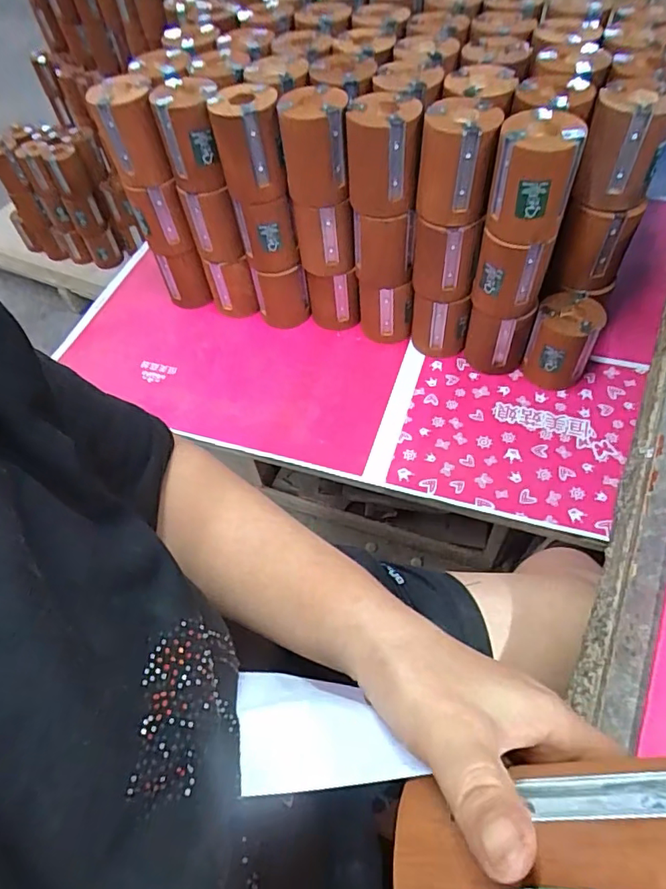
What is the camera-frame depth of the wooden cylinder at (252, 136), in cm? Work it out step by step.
Edges: (242, 83), (254, 204)
True size across the line of sight ≈ 14.5 cm
Size in pixels = sqrt((254 - 242)^2 + (204 - 83)^2) = 122 px
Focal length ≈ 530 px
Depth = focal length * true size / size in pixels = 530 * 14.5 / 122 = 63.0 cm
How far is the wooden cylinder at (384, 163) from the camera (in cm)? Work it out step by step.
Edges: (384, 92), (384, 219)
True size across the line of sight ≈ 14.2 cm
Size in pixels = 219 - 92 = 127 px
Depth = focal length * true size / size in pixels = 530 * 14.2 / 127 = 59.3 cm
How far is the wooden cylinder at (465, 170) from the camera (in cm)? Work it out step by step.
Edges: (468, 98), (440, 226)
True size across the line of sight ≈ 14.2 cm
Size in pixels = sqrt((468 - 440)^2 + (226 - 98)^2) = 131 px
Depth = focal length * true size / size in pixels = 530 * 14.2 / 131 = 57.5 cm
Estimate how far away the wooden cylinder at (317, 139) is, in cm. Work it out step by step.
Edges: (312, 86), (312, 207)
True size across the line of sight ≈ 14.1 cm
Size in pixels = 207 - 86 = 121 px
Depth = focal length * true size / size in pixels = 530 * 14.1 / 121 = 61.8 cm
